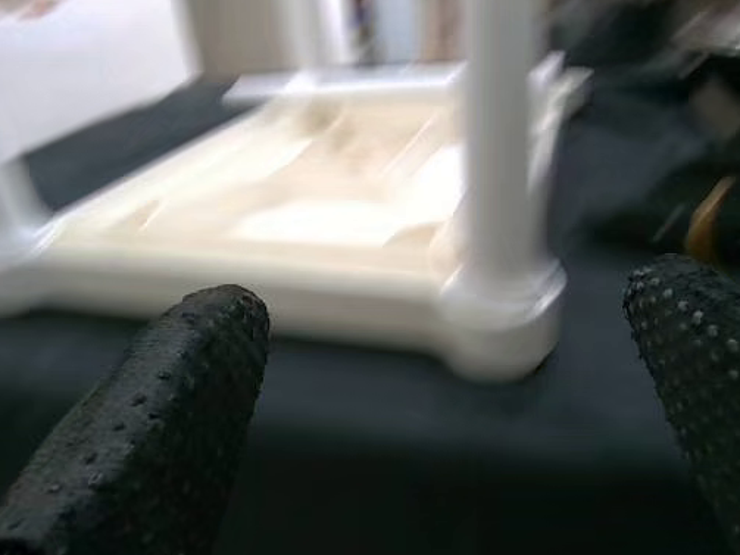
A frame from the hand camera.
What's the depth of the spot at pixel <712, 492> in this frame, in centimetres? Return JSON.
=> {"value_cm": 7.3}
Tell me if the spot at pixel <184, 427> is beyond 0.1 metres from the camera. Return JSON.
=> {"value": false}
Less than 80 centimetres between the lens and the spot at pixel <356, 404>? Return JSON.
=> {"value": true}
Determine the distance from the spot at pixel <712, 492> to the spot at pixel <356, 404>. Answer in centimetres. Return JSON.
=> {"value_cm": 24.4}
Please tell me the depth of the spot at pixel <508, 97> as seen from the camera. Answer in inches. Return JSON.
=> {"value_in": 10.2}
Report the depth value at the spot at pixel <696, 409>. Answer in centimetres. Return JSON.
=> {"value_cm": 7.7}
